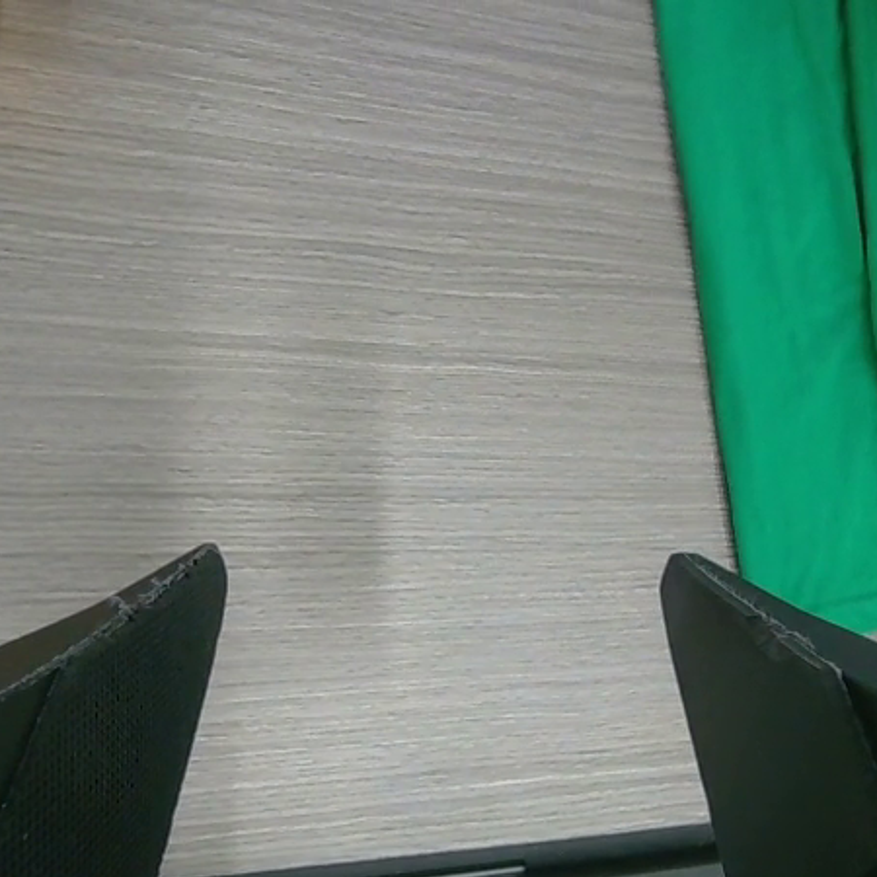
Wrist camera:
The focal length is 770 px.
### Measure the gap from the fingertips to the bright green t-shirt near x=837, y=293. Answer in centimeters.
36.0

